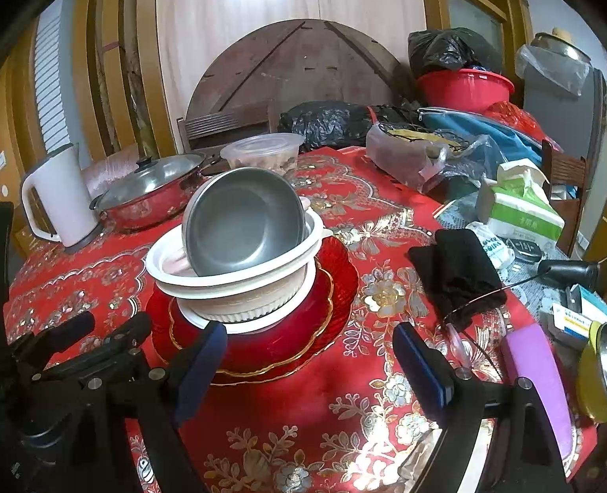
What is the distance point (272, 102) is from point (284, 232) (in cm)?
85.7

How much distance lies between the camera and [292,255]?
148 millimetres

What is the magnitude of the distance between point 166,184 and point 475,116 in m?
0.823

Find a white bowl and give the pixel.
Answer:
[169, 278]

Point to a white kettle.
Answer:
[61,195]

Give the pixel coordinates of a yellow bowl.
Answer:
(600, 373)

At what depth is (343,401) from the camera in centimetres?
15.8

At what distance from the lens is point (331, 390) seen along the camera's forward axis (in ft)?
0.545

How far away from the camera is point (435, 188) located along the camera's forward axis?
38.8 cm

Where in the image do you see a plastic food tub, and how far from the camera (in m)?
[262, 150], 0.410 m

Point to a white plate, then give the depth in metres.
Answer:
(254, 321), 0.170 metres

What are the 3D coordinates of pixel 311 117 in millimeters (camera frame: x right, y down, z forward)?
(24, -418, 705)

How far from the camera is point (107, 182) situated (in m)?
0.798

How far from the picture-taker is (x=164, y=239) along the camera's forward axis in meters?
0.202

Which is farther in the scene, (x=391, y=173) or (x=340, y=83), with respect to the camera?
(x=340, y=83)

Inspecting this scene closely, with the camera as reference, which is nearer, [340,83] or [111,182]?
[111,182]

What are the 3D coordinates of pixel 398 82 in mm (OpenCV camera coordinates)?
(502, -890, 1015)

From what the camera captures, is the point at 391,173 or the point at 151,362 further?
the point at 391,173

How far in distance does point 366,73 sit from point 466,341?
1260 millimetres

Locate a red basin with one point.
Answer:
(463, 89)

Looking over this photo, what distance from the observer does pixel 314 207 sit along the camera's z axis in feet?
1.310

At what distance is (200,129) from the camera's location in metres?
0.804

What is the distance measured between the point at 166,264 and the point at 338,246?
0.161m
